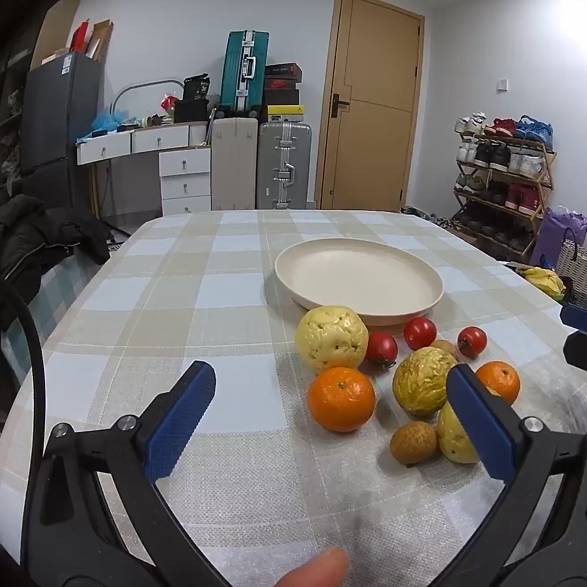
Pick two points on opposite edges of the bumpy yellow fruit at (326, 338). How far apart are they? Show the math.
Physical size ≈ 5.9 cm
Opposite edges: (295, 343), (367, 333)
Size in pixels = sqrt((367 - 295)^2 + (343 - 333)^2) = 73 px
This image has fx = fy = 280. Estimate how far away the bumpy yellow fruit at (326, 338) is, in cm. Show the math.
Distance = focal length * physical size / size in pixels = 280 * 5.9 / 73 = 22.6 cm
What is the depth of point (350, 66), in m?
2.22
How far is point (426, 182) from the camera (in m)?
2.90
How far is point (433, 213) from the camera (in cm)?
286.5
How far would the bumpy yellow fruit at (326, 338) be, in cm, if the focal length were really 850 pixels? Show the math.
Distance = focal length * physical size / size in pixels = 850 * 5.9 / 73 = 68.7 cm
